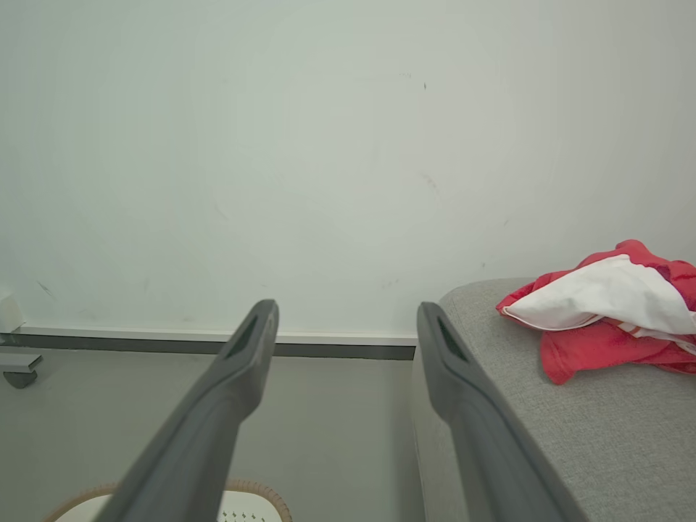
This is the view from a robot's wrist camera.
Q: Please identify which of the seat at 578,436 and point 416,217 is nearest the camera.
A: seat at 578,436
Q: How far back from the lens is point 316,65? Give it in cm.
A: 63.0
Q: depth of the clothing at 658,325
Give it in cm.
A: 26.6
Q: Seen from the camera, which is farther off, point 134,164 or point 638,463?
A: point 134,164
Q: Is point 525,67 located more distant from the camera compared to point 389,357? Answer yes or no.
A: no
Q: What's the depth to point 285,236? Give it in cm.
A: 75.3
